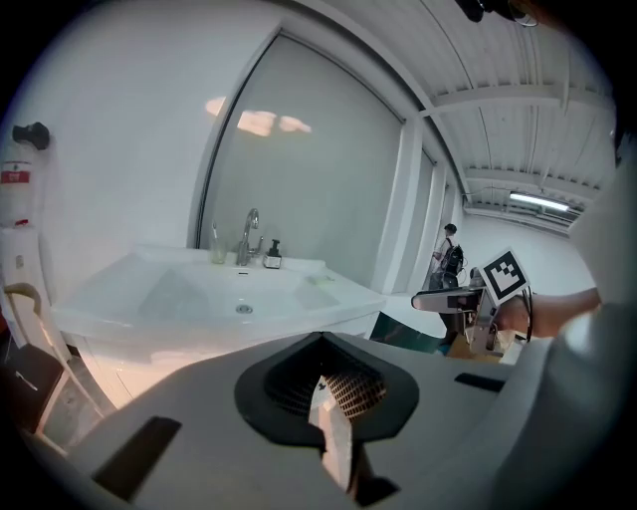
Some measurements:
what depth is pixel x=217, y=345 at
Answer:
10.2 inches.
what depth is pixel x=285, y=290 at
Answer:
28.6 inches.
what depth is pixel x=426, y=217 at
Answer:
77.1 inches.
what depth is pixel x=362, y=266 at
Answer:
56.4 inches.
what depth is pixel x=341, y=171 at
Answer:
42.4 inches.
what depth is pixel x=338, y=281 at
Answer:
29.7 inches.
